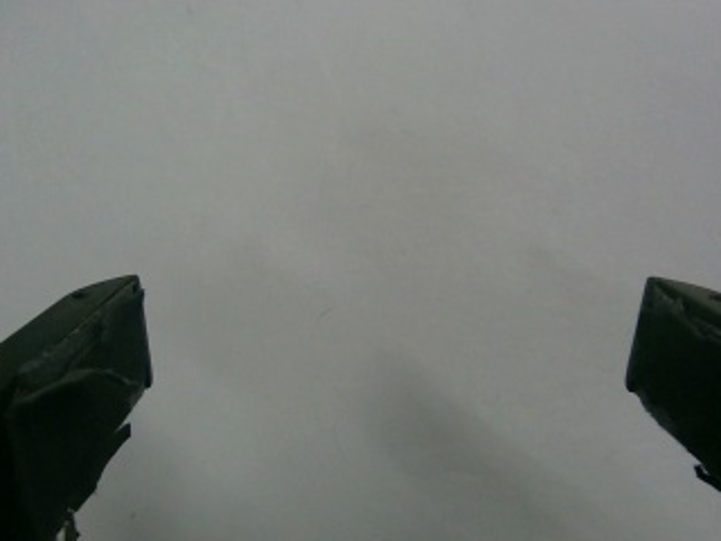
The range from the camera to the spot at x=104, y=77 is 22 cm.
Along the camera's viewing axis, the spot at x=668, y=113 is 20 cm out.
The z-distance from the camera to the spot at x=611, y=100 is 21 cm.
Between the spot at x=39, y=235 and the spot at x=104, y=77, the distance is 8 cm.
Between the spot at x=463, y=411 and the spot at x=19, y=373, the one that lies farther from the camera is the spot at x=463, y=411.
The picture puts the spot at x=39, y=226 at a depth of 18 cm.
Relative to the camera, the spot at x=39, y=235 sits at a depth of 18 cm.
